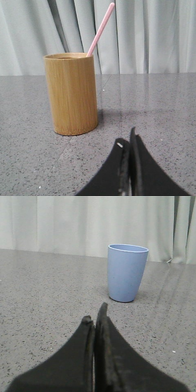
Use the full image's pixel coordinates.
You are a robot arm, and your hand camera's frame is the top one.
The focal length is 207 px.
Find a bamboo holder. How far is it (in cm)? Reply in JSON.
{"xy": [72, 94], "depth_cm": 33.1}
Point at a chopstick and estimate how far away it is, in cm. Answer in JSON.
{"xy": [101, 28], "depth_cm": 33.6}
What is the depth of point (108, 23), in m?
0.72
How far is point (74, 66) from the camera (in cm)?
31.9
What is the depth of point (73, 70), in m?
0.32
